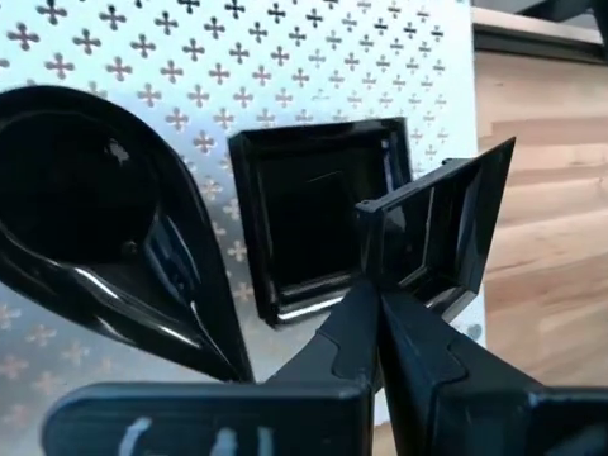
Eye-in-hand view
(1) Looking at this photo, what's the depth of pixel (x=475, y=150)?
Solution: 200 mm
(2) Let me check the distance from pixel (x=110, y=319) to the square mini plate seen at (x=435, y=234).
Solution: 98 mm
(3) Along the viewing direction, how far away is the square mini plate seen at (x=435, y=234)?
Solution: 131 mm
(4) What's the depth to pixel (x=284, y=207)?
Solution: 153 mm
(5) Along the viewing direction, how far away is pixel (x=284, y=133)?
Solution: 151 mm
